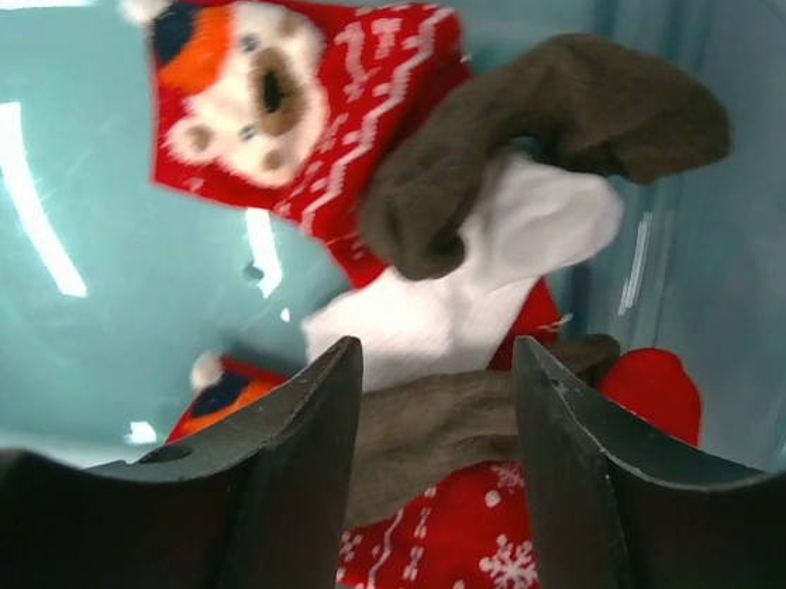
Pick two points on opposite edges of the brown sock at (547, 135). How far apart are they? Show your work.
True size ≈ 10.2 cm
Edges: (358, 215), (688, 76)
Size in the image = √((688 - 358)² + (215 - 76)²) = 358 px
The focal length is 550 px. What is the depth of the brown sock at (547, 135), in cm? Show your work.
Depth = focal length · true size / size in the image = 550 · 10.2 / 358 = 15.7 cm
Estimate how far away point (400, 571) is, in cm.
21.0
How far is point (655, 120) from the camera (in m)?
0.160
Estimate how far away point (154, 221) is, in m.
0.211
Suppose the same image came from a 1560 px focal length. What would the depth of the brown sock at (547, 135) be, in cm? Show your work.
Depth = focal length · true size / size in the image = 1560 · 10.2 / 358 = 44.4 cm
